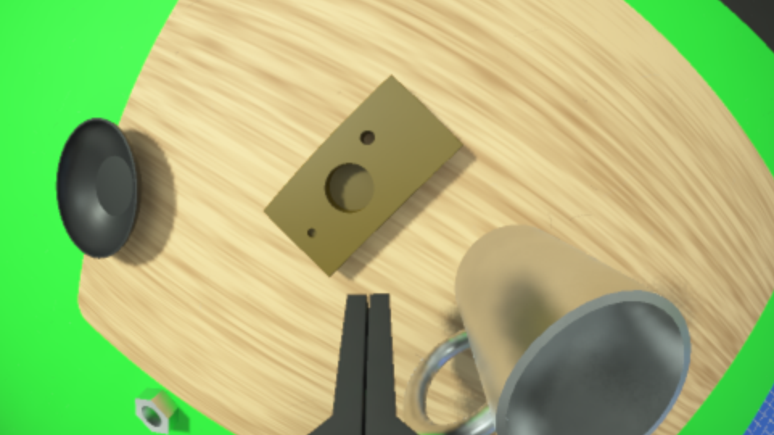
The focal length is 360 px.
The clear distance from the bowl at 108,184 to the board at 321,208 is 7.8 centimeters.
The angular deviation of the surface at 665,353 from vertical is 0 deg.
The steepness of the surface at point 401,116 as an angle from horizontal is 0 deg.
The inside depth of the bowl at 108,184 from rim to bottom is 2.1 centimeters.
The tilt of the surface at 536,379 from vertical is 0 deg.
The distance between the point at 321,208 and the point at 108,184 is 15.7 centimeters.
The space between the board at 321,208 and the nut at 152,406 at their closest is 17.5 centimeters.
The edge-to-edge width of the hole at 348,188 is 2.4 centimeters.
